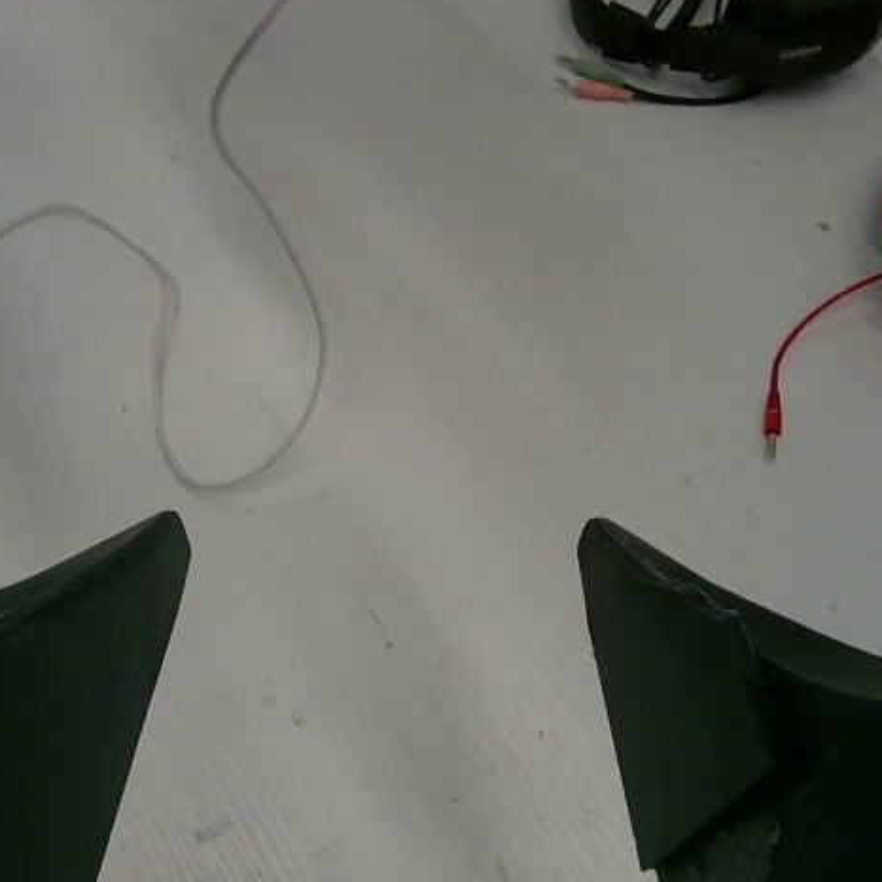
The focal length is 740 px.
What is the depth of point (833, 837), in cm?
6.6
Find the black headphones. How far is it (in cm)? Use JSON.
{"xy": [776, 36], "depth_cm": 40.9}
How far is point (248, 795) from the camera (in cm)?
29.5
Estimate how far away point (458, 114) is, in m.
0.45
